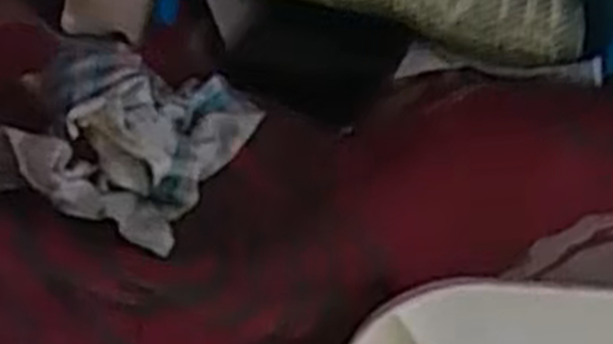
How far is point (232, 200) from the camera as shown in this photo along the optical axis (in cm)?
50.7

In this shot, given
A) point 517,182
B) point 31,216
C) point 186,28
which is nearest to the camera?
point 31,216

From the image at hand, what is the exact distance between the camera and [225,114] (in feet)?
1.718

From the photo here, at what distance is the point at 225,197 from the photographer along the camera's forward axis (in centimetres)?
50.9

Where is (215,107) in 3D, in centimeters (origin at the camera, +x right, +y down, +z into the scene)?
(-4.3, -3.1, 53.0)

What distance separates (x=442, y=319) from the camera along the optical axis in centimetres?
49.8

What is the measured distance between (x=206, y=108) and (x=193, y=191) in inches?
2.14

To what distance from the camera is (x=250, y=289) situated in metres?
0.486

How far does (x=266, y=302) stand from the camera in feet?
1.611

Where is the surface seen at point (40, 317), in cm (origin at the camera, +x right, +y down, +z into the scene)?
(-11.6, 6.3, 48.5)

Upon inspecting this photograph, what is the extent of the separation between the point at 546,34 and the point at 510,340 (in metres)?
0.165

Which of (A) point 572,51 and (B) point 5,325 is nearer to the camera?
(B) point 5,325

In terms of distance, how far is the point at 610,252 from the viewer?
0.541m

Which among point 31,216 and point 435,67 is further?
point 435,67

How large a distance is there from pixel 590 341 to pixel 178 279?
0.186 m

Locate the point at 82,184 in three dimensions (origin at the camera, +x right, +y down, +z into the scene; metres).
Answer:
(-0.097, 0.005, 0.482)

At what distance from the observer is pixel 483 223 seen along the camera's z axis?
0.516 m

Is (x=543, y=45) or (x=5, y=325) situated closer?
(x=5, y=325)

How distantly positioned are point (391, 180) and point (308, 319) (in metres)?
0.073

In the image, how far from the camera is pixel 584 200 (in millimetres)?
539

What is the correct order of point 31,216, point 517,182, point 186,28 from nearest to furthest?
point 31,216 → point 517,182 → point 186,28

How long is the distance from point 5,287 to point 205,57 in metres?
0.170

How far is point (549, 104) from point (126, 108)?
204 millimetres
